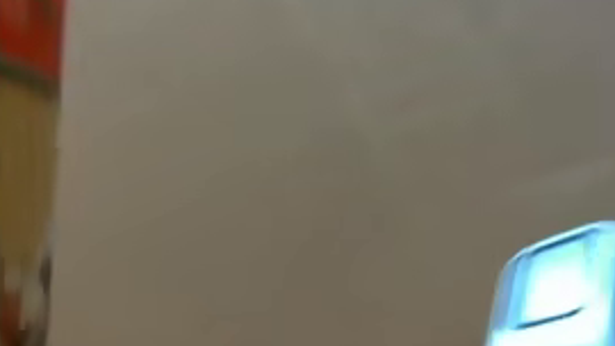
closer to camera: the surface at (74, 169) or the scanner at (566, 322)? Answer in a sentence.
Depth-wise, of the surface at (74, 169) and the scanner at (566, 322), the nearer is the scanner at (566, 322).
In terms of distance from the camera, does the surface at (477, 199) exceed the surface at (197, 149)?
no
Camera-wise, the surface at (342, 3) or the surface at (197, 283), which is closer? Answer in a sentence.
Between the surface at (342, 3) and the surface at (197, 283), the lens is nearest to the surface at (342, 3).
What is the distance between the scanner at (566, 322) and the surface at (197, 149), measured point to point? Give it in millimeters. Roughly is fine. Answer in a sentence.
The direct distance between the scanner at (566, 322) and the surface at (197, 149) works out to 419 millimeters.
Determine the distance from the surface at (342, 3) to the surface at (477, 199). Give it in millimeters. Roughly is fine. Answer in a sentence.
In the real scene, the surface at (342, 3) and the surface at (477, 199) are separated by 206 millimeters, point to point.
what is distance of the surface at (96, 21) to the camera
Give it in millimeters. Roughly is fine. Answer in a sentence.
Measured from the camera, the surface at (96, 21) is 777 millimeters away.
